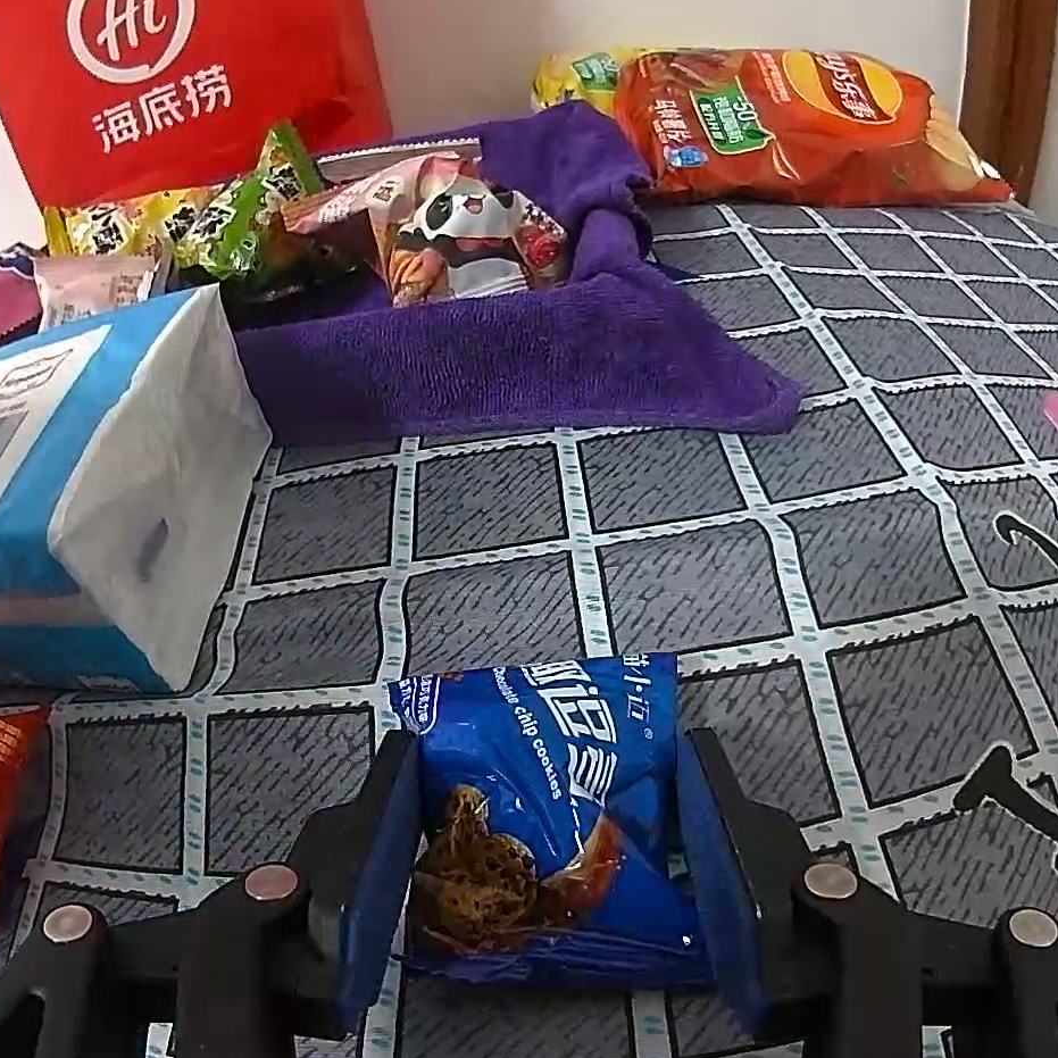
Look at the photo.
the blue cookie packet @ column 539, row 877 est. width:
4.0 centimeters
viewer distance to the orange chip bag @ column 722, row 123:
26.7 centimeters
